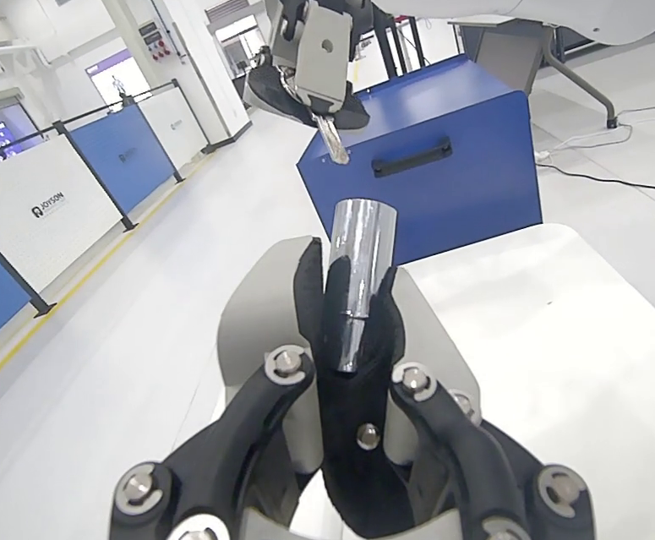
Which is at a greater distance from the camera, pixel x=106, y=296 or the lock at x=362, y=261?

Pixel x=106, y=296

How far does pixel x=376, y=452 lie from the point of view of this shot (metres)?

0.1 m

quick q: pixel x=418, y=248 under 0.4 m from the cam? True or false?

False

